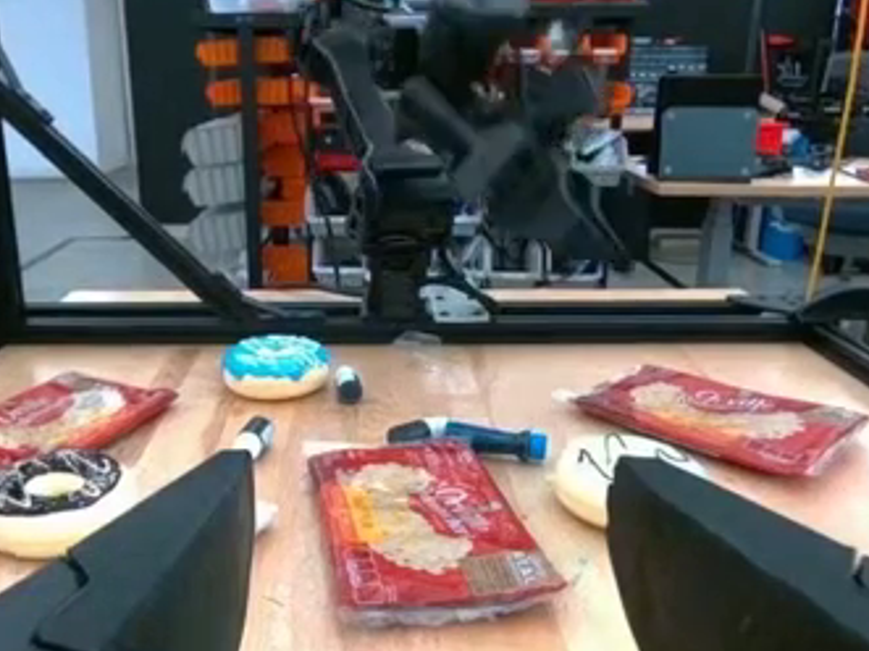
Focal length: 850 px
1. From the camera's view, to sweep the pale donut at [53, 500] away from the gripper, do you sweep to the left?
Yes
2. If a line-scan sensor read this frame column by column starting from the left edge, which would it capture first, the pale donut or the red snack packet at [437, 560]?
The pale donut
